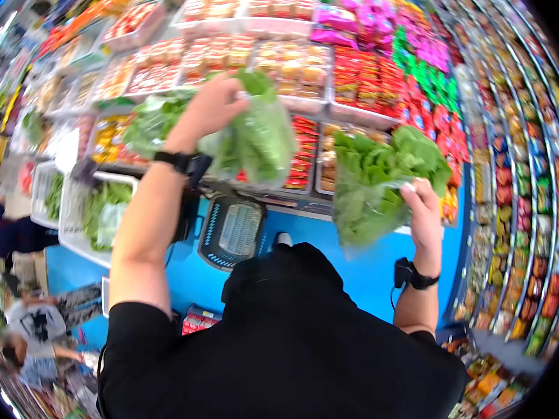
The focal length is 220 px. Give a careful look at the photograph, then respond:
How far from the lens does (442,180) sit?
45.3 cm

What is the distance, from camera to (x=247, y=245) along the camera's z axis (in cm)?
162.6

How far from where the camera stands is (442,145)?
0.780 m

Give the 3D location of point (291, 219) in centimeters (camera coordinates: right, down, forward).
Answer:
(9.3, 8.1, 167.1)

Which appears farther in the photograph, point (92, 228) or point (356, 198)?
point (92, 228)

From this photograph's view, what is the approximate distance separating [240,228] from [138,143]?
1.070 m

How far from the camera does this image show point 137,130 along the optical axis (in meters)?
0.651

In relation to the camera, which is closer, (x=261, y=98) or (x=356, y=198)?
(x=261, y=98)

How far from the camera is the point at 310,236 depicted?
162.4 cm

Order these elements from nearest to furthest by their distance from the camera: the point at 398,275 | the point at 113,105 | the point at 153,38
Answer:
the point at 398,275 → the point at 153,38 → the point at 113,105

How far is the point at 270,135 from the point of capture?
17.39 inches

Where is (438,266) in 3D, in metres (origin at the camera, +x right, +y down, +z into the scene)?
(0.311, 0.112, 0.322)

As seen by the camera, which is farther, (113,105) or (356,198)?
(113,105)

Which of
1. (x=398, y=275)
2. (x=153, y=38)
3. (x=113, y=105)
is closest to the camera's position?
(x=398, y=275)

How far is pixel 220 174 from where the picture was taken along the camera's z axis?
1.728 ft

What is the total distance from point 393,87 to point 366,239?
62.5 centimetres

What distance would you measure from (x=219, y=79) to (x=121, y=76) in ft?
2.856

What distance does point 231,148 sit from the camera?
1.478 ft

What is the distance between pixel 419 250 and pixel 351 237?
0.532 ft

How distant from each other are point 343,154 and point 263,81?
12.12 inches

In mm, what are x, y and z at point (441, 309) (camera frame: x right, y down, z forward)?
(1850, 1139, 1703)

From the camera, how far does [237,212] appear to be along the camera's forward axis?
64.40 inches

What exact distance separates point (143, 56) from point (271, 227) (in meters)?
1.417
